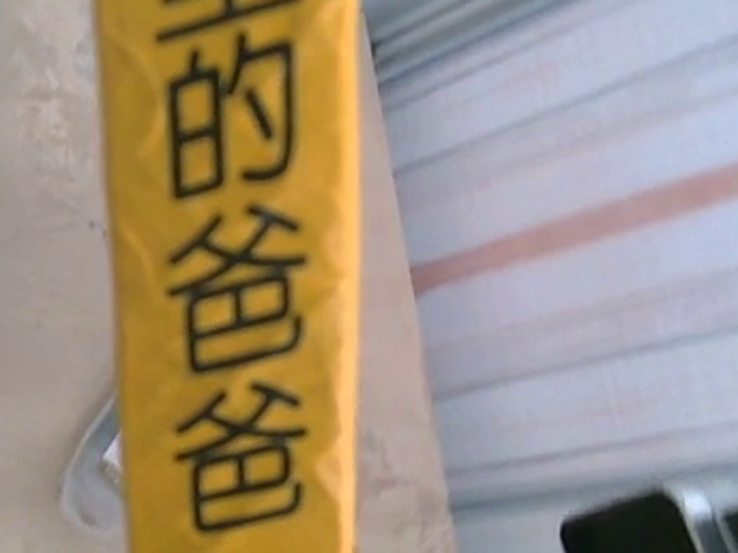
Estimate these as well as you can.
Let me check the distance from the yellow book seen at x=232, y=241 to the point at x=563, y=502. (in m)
about 0.739 m
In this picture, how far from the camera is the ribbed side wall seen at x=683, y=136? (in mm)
about 759 mm
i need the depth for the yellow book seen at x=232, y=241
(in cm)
about 4.7 cm
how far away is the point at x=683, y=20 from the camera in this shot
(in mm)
about 780 mm
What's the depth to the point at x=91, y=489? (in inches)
about 14.8 in
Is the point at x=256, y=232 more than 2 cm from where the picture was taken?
yes
